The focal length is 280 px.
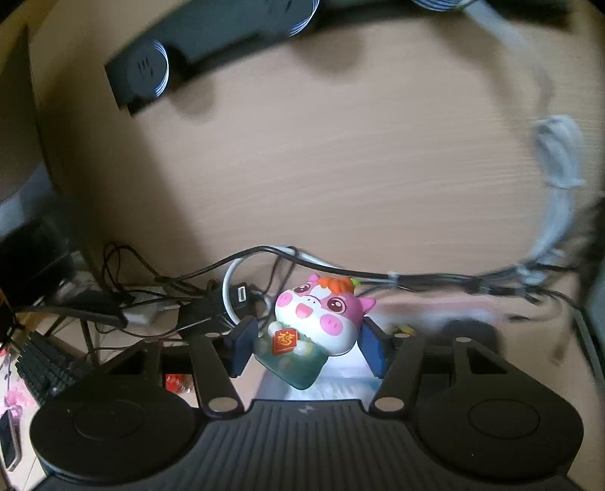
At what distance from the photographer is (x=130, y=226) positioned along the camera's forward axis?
0.364 meters

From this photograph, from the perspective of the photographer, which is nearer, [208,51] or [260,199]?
[208,51]

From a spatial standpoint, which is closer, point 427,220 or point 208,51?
point 208,51

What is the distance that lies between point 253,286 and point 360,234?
0.161 meters

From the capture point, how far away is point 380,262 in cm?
30.0

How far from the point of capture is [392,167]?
0.780 feet

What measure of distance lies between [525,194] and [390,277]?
0.167 m

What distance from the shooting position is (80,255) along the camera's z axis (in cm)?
22.8

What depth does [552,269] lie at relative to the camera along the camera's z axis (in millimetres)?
216

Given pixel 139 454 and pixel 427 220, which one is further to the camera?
pixel 427 220

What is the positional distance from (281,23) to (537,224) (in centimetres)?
29.9

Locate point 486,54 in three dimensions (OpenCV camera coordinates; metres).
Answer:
(0.145, -0.164, 0.152)

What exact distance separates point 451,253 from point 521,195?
0.098 metres

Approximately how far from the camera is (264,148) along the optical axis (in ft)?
0.838

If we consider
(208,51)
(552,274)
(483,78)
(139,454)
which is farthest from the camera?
(552,274)

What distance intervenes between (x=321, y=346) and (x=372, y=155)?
180 millimetres

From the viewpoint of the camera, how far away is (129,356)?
71 millimetres

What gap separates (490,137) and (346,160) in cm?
13.4

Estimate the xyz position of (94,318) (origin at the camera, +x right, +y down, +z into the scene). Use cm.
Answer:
(-27.8, 8.2, 28.6)

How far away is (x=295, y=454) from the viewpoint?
0.042 metres

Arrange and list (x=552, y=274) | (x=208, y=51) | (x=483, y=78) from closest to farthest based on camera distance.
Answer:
1. (x=483, y=78)
2. (x=208, y=51)
3. (x=552, y=274)

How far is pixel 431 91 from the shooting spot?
188 millimetres

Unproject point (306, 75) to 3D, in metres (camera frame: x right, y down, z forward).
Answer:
(-0.001, -0.152, 0.206)
